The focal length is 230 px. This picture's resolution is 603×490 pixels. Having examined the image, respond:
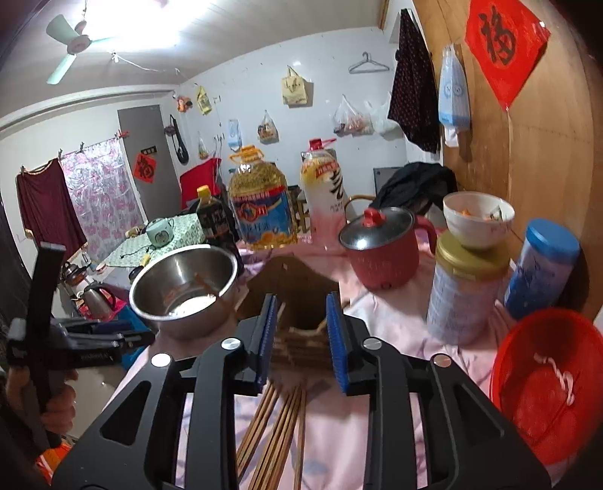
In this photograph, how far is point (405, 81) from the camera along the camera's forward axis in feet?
2.960

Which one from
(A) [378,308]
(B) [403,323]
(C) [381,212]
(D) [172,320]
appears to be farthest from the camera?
(C) [381,212]

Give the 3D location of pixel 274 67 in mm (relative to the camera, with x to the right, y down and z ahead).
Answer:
(-310, -1934, 2038)

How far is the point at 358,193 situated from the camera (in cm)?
259.0

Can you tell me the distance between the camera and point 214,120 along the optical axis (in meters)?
2.504

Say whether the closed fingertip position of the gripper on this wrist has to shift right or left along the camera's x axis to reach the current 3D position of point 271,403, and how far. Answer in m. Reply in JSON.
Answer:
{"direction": "left", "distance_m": 0.050}

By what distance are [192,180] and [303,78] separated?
185.6 centimetres

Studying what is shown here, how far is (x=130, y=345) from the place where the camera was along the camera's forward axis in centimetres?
17.5

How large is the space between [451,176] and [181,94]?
3.232m

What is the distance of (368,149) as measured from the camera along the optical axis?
229.8 centimetres

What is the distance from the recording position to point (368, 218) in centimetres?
47.1

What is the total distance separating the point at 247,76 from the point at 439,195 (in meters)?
2.454

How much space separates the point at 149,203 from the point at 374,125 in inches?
109.17

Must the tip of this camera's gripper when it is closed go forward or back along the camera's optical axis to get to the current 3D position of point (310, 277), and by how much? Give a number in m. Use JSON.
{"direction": "forward", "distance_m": 0.184}

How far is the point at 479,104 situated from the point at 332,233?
67.1 cm

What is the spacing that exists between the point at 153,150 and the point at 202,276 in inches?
111.12

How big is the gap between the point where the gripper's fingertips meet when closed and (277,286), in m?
0.209

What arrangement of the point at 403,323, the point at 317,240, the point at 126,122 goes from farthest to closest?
1. the point at 126,122
2. the point at 317,240
3. the point at 403,323

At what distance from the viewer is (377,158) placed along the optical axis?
2.328 metres

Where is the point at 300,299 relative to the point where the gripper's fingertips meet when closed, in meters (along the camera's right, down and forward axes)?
(-0.003, 0.048, 0.201)

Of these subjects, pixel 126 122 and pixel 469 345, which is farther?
pixel 126 122

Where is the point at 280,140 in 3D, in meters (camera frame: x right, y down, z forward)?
(-0.241, -1.151, 2.470)

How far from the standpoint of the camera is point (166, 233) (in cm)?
161.0

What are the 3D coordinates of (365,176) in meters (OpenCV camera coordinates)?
(0.704, -0.729, 2.465)

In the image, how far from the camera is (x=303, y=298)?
1.077 ft

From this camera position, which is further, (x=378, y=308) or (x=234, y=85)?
(x=234, y=85)

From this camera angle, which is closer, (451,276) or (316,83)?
(451,276)
